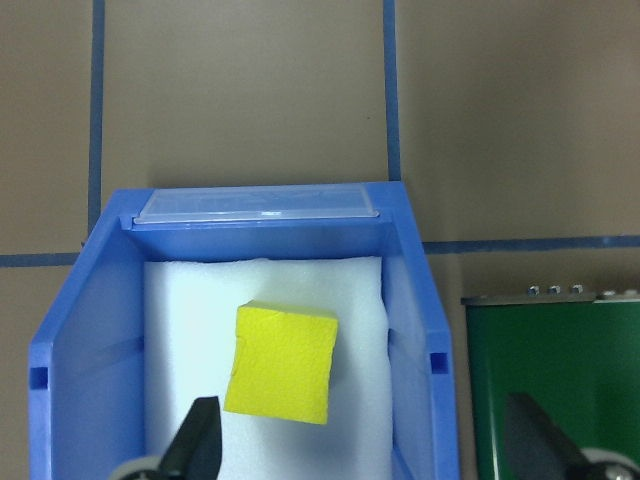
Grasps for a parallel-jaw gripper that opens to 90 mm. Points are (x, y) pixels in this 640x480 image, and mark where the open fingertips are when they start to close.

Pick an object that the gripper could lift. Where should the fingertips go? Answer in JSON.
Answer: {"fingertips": [[225, 348], [346, 363]]}

